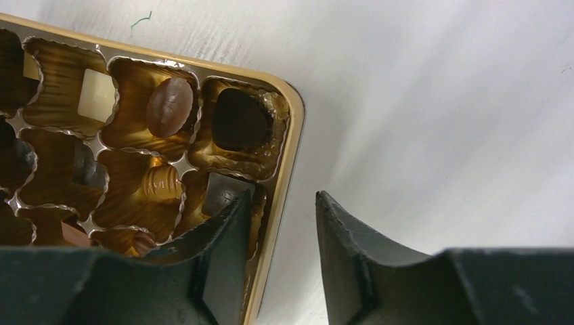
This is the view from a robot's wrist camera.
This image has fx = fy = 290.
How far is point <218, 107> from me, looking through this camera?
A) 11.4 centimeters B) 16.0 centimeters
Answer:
B) 16.0 centimeters
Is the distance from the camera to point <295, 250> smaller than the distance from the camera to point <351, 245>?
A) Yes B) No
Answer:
B) No
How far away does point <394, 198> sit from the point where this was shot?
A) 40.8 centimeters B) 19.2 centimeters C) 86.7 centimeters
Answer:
B) 19.2 centimeters
